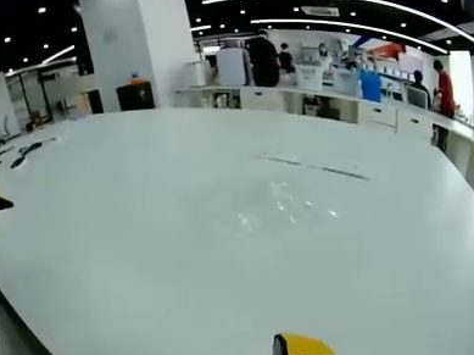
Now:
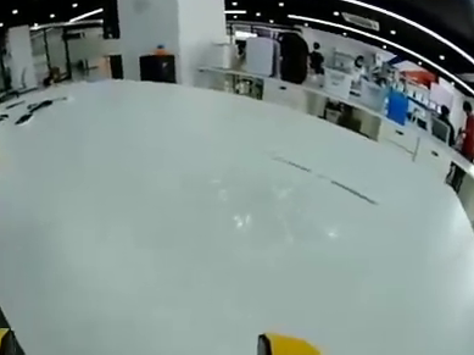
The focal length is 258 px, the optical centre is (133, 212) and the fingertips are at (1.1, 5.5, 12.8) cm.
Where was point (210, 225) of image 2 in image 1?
[214, 232]
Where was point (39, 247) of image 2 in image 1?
[61, 276]
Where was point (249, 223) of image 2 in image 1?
[248, 226]
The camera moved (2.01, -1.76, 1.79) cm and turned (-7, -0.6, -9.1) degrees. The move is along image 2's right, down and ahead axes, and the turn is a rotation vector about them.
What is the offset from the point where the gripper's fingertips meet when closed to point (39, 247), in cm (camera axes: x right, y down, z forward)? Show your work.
Match in image 1: (61, 276)
Lens distortion: small
Corrected for the turn = (61, 276) rotated by (7, 0.6, 9.1) degrees = (59, 232)
Shift in x = 59 - 39 = 20 px
Pixels from centre = 59 - 133 = -74 px
Depth = (focal length × move right - pixels from centre × move ahead) / shift = (258 × 2.01 - (-74) × 1.79) / 20 = (518.58 - (-132.46)) / 20 = 651.04 / 20 = 32.6 cm
Right of the camera ≈ -12.6 cm
Down from the camera ≈ 4.6 cm
Offset = (right, down, depth) - fingertips = (-12.6, 4.6, 32.6) - (1.1, 5.5, 12.8) = (-13.7, -0.9, 19.8) cm
Would the fingertips close on that exact spot? no
